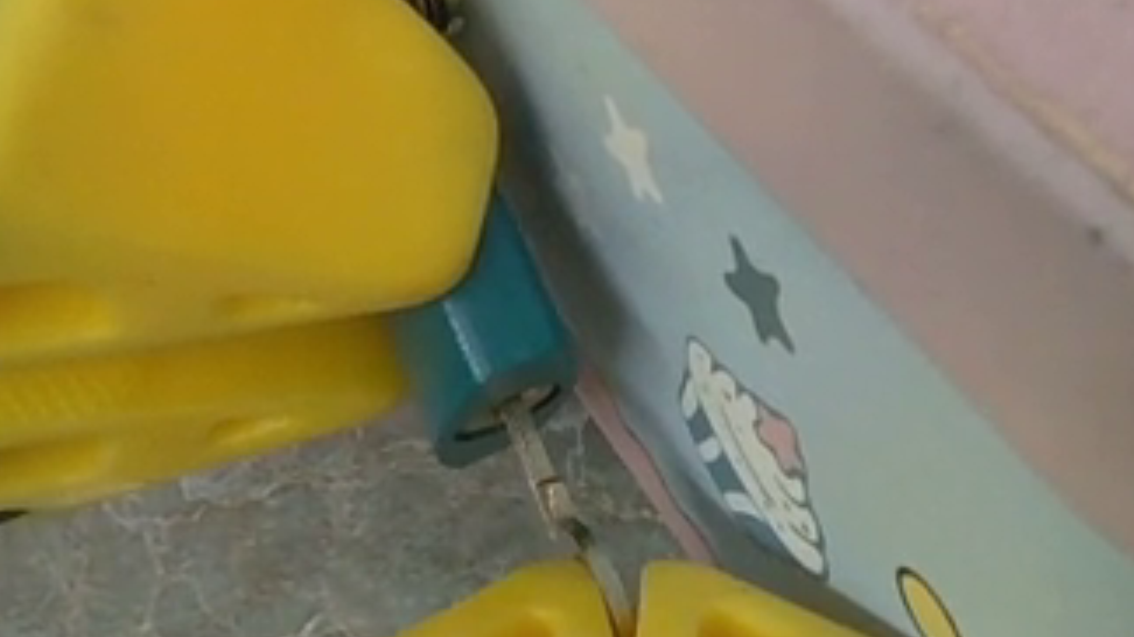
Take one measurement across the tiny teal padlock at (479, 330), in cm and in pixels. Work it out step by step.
Actual span ≈ 1.1 cm
Edges: (408, 365), (547, 298)
Span in pixels = √((547 - 408)² + (365 - 298)²) = 154 px
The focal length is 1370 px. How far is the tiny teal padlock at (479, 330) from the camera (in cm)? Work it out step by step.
Depth = focal length × actual span / span in pixels = 1370 × 1.1 / 154 = 9.8 cm
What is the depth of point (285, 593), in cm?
17.8
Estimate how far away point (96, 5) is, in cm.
7.3
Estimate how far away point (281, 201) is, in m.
0.081
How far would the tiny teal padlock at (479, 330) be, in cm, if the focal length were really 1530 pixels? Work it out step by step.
Depth = focal length × actual span / span in pixels = 1530 × 1.1 / 154 = 10.9 cm
